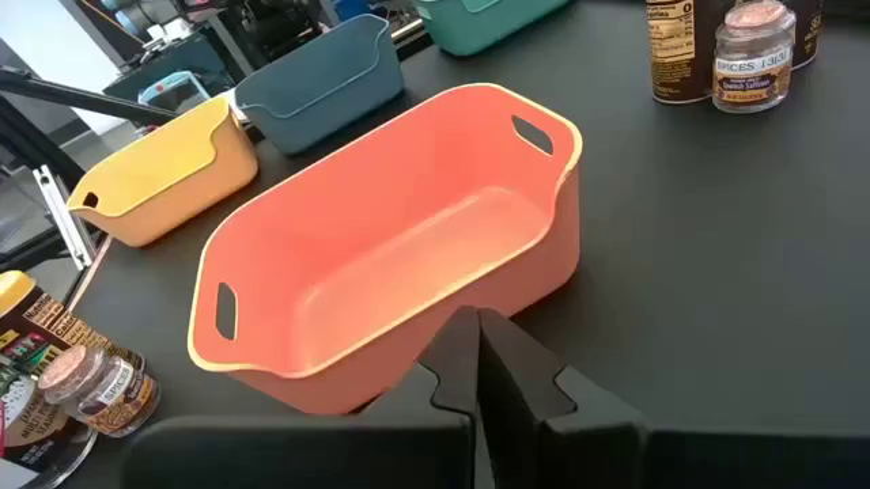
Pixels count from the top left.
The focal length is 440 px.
If the gripper is at the image centre, which way, right or left, must it move in the image to get away from the yellow lid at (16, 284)? Answer: right
Moving the yellow lid which way, right or left, would make it more off-centre in the picture? Answer: left
